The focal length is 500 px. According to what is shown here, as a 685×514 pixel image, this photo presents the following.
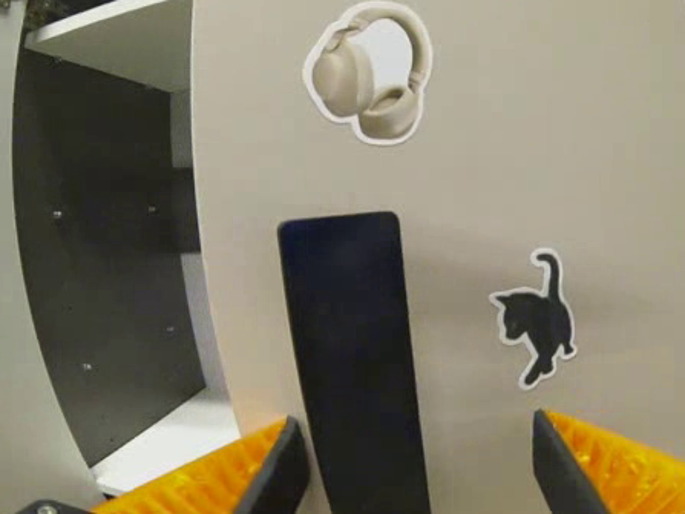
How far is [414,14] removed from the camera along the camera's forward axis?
145mm

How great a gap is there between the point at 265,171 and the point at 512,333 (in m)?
0.11

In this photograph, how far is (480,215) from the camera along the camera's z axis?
0.515ft

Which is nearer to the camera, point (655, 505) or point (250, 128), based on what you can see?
point (655, 505)

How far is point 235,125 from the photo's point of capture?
154 millimetres

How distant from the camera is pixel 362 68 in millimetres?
149

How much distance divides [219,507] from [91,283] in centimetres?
39.9

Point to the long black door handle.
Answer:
(354, 395)

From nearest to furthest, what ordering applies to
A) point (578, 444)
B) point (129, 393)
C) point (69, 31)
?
point (578, 444) → point (69, 31) → point (129, 393)

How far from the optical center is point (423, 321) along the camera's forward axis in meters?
0.16

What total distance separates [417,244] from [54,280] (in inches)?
14.46

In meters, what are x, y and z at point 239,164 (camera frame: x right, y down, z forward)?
(-0.034, -0.033, 0.156)

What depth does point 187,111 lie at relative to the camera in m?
0.59

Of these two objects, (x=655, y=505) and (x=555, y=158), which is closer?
(x=655, y=505)

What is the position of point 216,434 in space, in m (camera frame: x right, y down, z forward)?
(-0.143, 0.227, 0.503)

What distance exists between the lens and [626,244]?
15.9 centimetres

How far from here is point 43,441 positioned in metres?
0.33

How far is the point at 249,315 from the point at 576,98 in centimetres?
14.3
